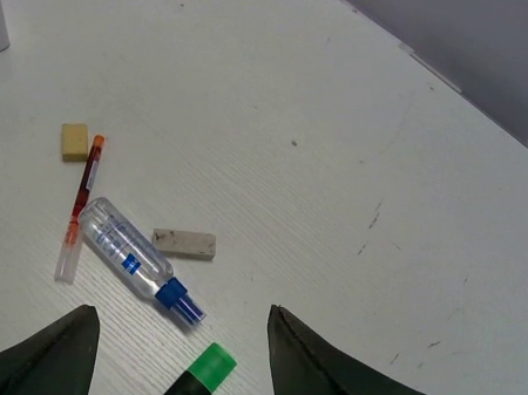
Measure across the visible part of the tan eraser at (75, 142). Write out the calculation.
True size ≈ 3.6 cm
Endpoints: (75, 123), (75, 161)
Size in pixels = 161 - 123 = 38 px
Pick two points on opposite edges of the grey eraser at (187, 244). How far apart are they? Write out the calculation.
True size ≈ 5.5 cm
Endpoints: (151, 241), (215, 247)
Size in pixels = √((215 - 151)² + (247 - 241)²) = 64 px
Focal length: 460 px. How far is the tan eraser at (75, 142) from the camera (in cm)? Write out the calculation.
Depth = focal length · true size / size in pixels = 460 · 3.6 / 38 = 43.6 cm
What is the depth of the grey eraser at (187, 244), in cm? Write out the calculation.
Depth = focal length · true size / size in pixels = 460 · 5.5 / 64 = 39.5 cm
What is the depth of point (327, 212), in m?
0.444
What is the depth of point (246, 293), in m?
0.398
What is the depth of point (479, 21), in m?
0.510
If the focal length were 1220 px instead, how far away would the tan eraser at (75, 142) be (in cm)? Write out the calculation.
Depth = focal length · true size / size in pixels = 1220 · 3.6 / 38 = 115.6 cm
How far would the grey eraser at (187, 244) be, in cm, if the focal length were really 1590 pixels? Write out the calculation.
Depth = focal length · true size / size in pixels = 1590 · 5.5 / 64 = 136.6 cm
